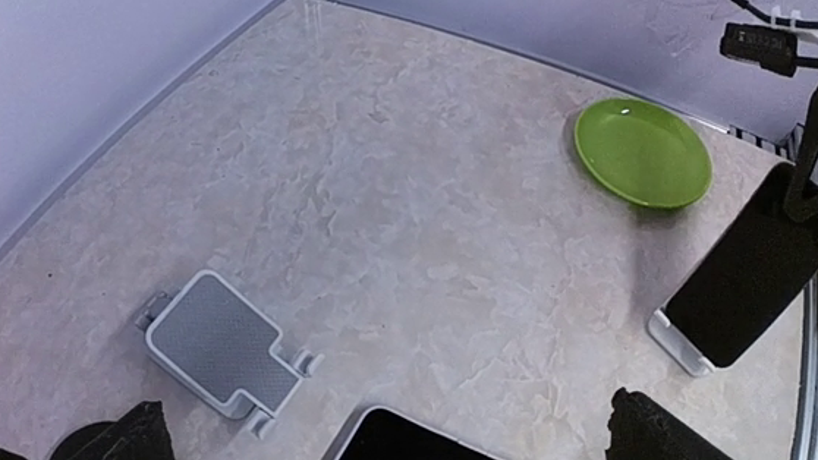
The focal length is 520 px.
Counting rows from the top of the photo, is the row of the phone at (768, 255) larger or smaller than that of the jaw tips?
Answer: smaller
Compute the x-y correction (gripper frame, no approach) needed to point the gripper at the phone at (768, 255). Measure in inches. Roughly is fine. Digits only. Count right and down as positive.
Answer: 10, 3
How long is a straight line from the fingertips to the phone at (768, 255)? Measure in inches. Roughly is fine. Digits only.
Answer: 12
